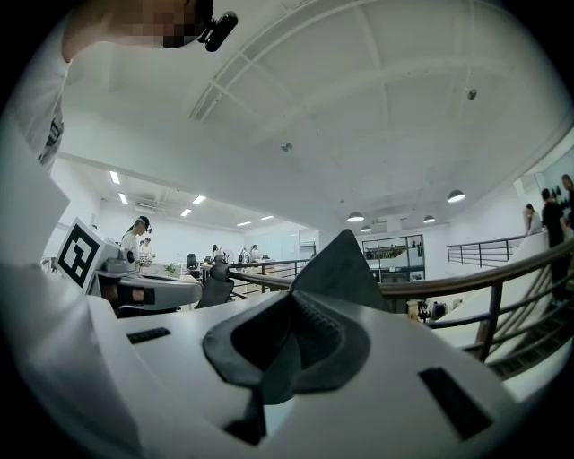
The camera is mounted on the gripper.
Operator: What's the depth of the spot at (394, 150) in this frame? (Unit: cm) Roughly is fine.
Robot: The camera is 256 cm from the spot at (394, 150).
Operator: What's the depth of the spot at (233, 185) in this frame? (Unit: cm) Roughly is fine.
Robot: The camera is 241 cm from the spot at (233, 185).
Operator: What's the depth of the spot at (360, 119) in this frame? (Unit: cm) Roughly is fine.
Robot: The camera is 203 cm from the spot at (360, 119).
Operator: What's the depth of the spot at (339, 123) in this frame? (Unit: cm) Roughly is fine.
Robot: The camera is 217 cm from the spot at (339, 123).
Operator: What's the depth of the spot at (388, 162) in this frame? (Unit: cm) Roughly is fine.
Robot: The camera is 297 cm from the spot at (388, 162).
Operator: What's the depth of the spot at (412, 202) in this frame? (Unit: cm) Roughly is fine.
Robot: The camera is 458 cm from the spot at (412, 202).
